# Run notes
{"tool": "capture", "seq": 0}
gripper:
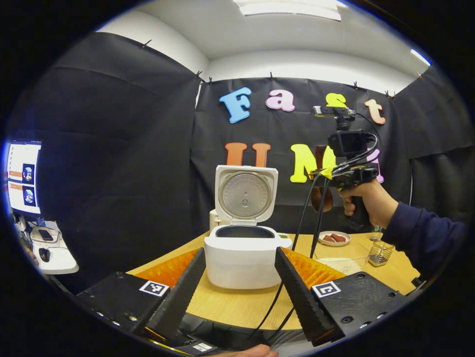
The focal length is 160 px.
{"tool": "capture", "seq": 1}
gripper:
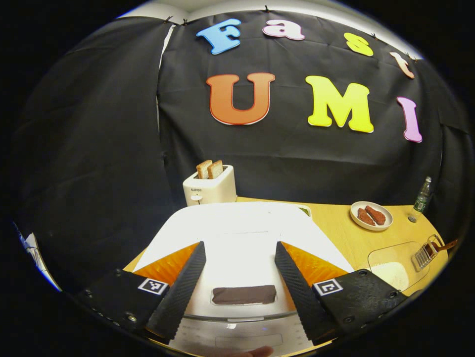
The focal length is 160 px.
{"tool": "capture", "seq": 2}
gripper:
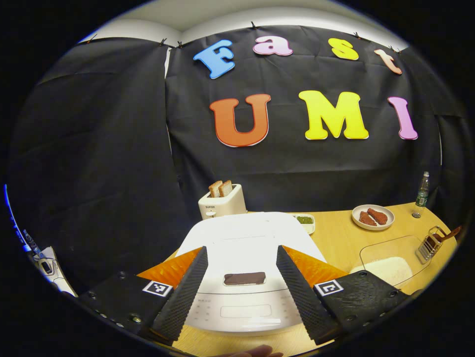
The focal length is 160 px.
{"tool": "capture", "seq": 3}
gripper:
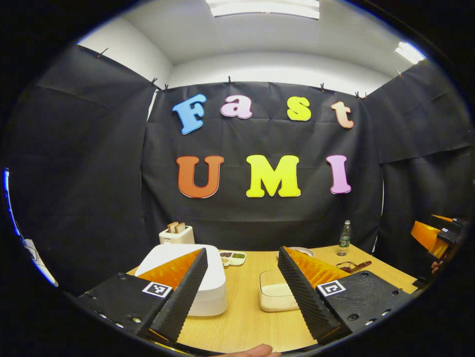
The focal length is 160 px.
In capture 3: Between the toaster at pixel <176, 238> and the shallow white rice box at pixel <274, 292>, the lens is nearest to the shallow white rice box.
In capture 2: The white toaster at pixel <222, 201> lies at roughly 0.545 m from the camera.
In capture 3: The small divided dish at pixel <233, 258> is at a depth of 0.742 m.
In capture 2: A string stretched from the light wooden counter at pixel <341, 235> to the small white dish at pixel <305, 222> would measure 0.173 m.
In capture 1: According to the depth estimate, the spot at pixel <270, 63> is 0.556 m from the camera.
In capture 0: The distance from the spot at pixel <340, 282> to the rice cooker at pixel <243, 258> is 0.303 m.
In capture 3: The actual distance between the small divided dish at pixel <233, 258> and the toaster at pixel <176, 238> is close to 0.321 m.
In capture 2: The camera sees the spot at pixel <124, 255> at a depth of 0.585 m.
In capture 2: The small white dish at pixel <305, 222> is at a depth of 0.587 m.
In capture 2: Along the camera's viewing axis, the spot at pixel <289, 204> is 0.803 m out.
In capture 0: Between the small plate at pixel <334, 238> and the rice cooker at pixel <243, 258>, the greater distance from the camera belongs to the small plate.
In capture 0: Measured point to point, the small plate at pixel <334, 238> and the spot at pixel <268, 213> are 0.501 m apart.
